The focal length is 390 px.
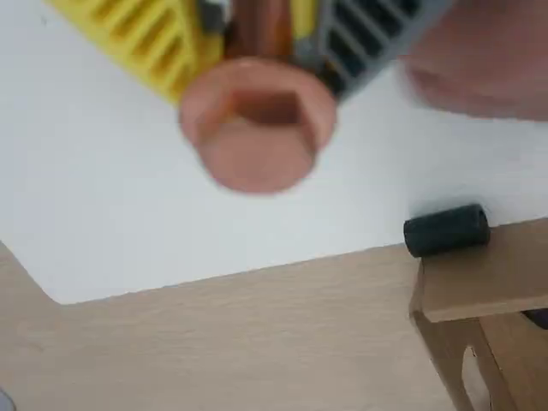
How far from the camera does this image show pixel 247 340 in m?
0.297

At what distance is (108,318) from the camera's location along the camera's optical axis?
0.985 ft

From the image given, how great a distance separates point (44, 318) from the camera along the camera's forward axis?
30.1 cm

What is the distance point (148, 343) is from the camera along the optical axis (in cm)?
29.8

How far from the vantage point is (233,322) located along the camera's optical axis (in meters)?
0.297

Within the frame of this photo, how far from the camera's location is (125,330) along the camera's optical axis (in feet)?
0.981

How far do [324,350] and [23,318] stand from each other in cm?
23.3

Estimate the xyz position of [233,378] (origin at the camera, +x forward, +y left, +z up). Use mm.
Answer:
(308, 25, -140)

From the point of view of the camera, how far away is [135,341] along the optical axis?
0.977 feet

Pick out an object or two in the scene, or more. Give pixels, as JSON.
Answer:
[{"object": "copper bolt", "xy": [257, 128]}]

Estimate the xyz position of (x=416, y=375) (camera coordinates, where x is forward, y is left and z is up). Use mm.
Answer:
(293, -114, -131)

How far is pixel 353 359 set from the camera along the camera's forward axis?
0.961ft

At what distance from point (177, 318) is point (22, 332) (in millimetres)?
120

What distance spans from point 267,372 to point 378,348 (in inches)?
3.42

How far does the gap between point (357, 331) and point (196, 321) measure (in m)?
0.121
